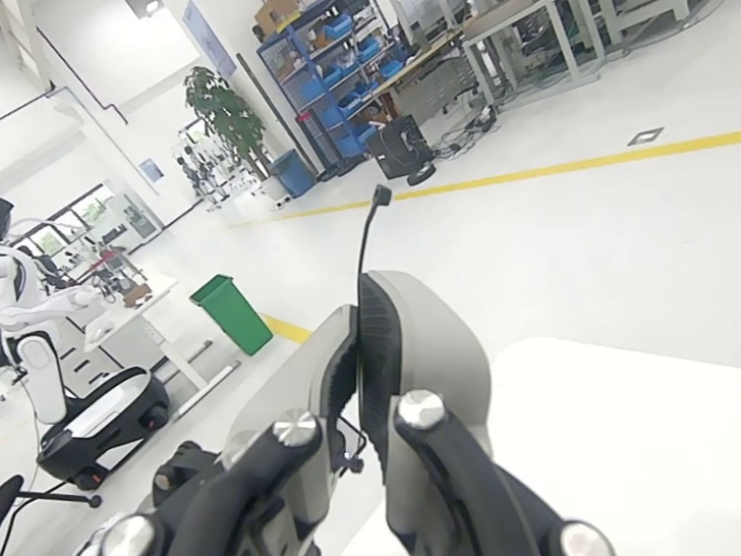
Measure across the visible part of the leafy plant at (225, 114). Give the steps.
Actual size ≈ 124.9 cm
Endpoints: (188, 75), (264, 156)
Apparent size = sqrt((264 - 188)^2 + (156 - 75)^2) = 111 px
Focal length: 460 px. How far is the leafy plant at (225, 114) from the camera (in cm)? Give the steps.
Depth = focal length * actual size / apparent size = 460 * 124.9 / 111 = 517.6 cm
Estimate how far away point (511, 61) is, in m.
3.868
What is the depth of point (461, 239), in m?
2.417
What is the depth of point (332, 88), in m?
4.723
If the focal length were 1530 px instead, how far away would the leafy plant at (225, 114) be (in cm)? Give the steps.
Depth = focal length * actual size / apparent size = 1530 * 124.9 / 111 = 1721.6 cm
